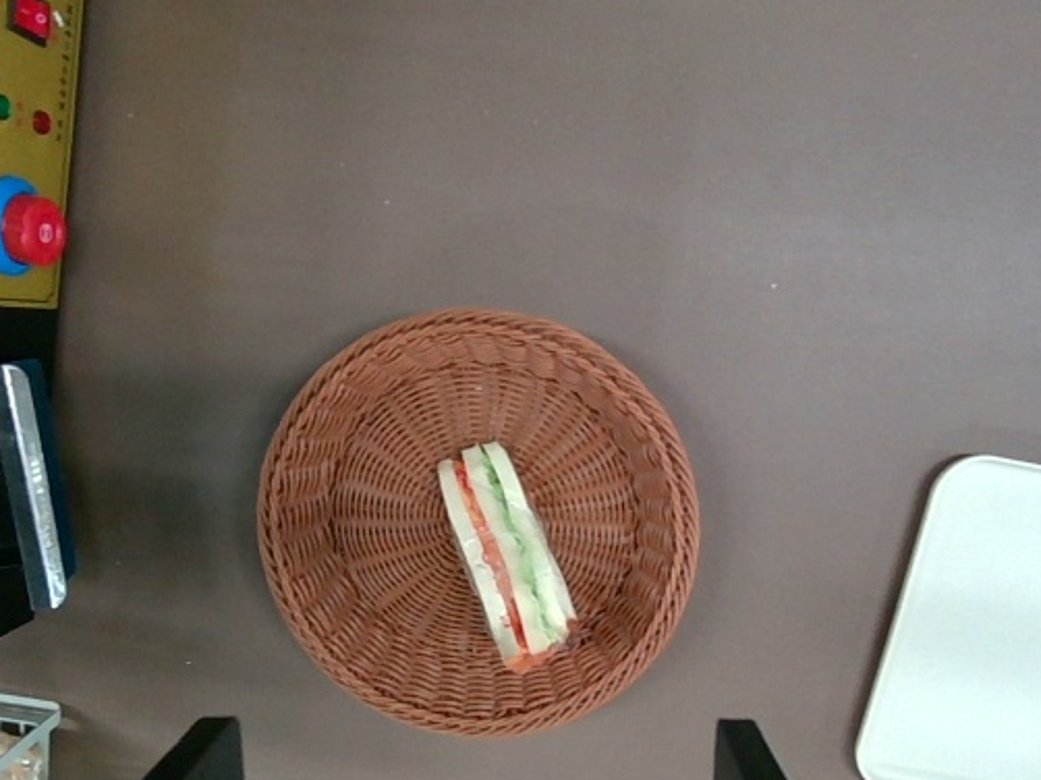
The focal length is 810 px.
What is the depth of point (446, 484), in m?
0.535
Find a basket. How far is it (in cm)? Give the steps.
Location: (361, 561)
Edges: (261, 506), (697, 538)
Apparent size = √((697 − 261)² + (538 − 506)²) = 437 px
Actual size ≈ 28.9 cm
Distance = focal length × actual size ÷ apparent size = 810 × 28.9 ÷ 437 = 53.6 cm
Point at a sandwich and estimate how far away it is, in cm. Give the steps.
Location: (513, 571)
Edges: (467, 570), (546, 540)
Apparent size = √((546 − 467)² + (570 − 540)²) = 85 px
Actual size ≈ 5.3 cm
Distance = focal length × actual size ÷ apparent size = 810 × 5.3 ÷ 85 = 50.5 cm
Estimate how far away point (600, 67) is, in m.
0.521
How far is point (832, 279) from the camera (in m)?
0.541
